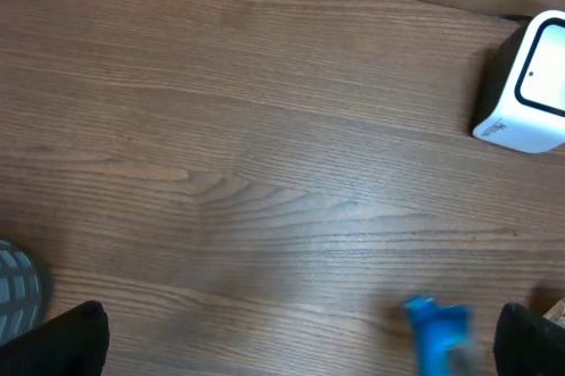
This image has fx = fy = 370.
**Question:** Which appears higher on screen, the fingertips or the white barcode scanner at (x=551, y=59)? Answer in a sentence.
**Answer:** In the image, the white barcode scanner at (x=551, y=59) appears higher than the fingertips.

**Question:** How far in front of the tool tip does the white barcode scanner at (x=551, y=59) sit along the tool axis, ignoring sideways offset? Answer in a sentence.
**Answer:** Looking down the gripper's axis, the fingertips are behind the white barcode scanner at (x=551, y=59) by 31.2 centimeters.

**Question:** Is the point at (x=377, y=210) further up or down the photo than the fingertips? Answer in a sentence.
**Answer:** In the photo, the point at (x=377, y=210) appears further up.

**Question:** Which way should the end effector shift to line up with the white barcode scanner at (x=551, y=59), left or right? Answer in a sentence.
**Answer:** Horizontally, the white barcode scanner at (x=551, y=59) is offset from the gripper to the right.

